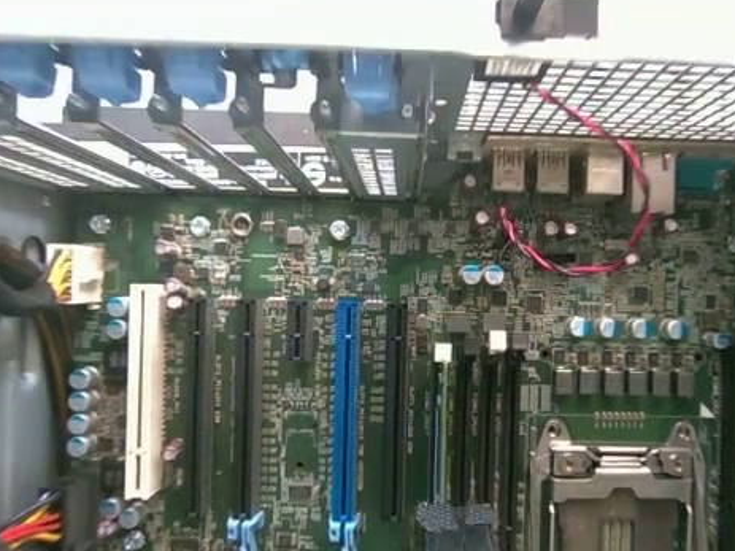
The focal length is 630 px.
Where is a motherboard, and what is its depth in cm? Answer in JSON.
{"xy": [308, 378], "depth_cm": 26.6}
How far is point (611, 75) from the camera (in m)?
0.169
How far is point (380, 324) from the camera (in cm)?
26.7
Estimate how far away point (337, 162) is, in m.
0.191
